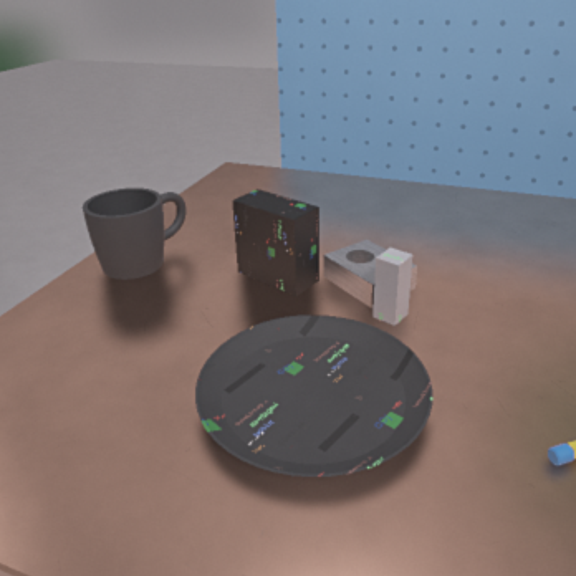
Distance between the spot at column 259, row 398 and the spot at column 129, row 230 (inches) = 8.3
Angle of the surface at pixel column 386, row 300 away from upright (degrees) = 0
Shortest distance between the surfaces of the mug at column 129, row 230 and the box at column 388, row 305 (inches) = 8.2
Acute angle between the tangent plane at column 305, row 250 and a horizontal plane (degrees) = 90
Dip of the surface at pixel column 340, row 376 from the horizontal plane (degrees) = 0
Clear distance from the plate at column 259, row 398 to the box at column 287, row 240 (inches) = 1.8
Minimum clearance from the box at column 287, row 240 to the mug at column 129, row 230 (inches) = 2.8
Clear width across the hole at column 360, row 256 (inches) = 1.0
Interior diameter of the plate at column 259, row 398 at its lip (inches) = 6.1
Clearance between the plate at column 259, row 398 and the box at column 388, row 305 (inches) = 1.0
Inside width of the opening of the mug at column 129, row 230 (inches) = 2.5
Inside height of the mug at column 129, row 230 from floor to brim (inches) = 2.5
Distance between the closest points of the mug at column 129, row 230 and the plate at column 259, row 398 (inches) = 5.7
